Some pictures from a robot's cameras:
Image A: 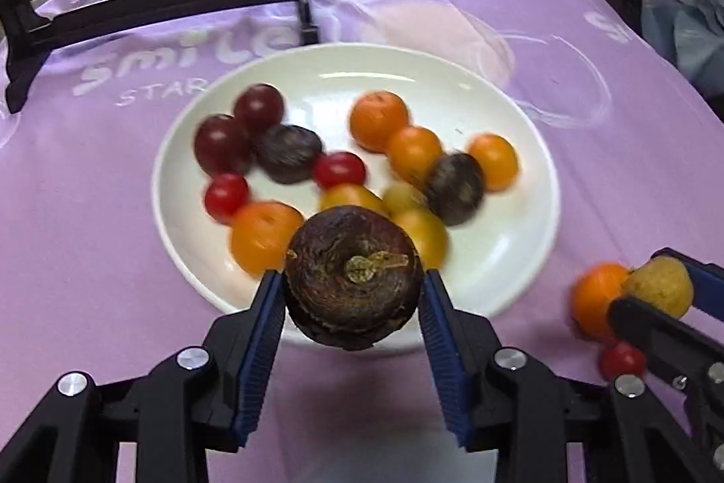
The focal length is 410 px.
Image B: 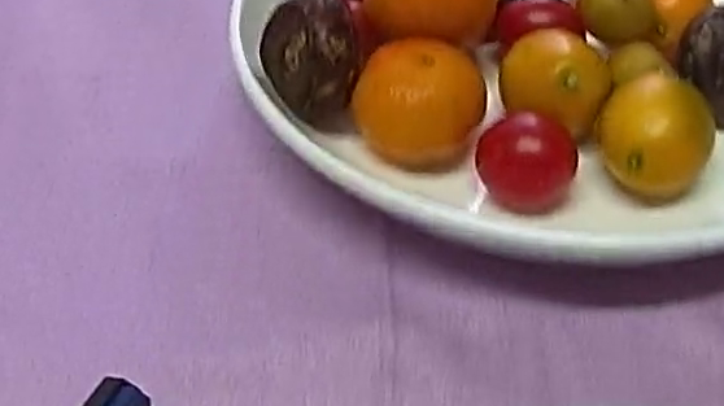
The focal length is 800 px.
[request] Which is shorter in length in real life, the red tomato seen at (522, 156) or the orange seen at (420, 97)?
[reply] the red tomato
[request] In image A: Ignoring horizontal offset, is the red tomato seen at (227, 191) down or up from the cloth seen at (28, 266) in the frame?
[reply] up
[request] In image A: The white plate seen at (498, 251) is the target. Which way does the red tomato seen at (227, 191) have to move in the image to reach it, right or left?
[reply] right
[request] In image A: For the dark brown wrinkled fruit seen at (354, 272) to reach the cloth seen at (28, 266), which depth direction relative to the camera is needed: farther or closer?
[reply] farther
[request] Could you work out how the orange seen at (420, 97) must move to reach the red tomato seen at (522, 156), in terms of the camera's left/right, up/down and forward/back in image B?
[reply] right by 0.031 meters, down by 0.018 meters, back by 0.009 meters
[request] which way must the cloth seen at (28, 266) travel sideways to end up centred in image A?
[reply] right
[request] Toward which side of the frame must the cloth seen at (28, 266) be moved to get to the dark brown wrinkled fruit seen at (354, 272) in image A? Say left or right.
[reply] right
